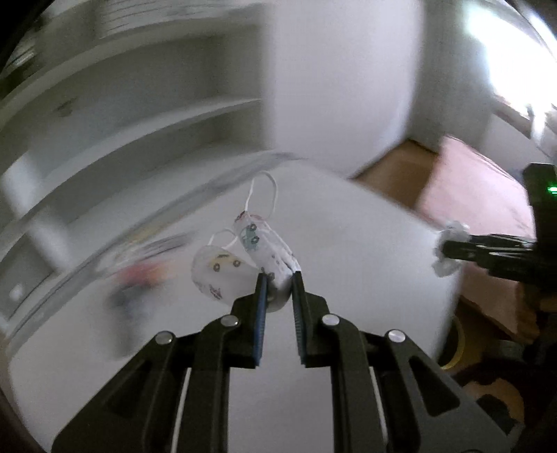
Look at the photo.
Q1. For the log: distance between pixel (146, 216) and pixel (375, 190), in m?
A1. roughly 1.533 metres

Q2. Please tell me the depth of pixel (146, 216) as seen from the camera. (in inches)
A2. roughly 12.6 inches

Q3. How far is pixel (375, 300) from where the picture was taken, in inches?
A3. roughly 8.9 inches

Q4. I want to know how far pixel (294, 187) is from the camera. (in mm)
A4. roughly 376 millimetres

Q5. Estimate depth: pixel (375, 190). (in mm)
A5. roughly 1485 millimetres

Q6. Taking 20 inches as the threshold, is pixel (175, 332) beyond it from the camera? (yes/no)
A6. no

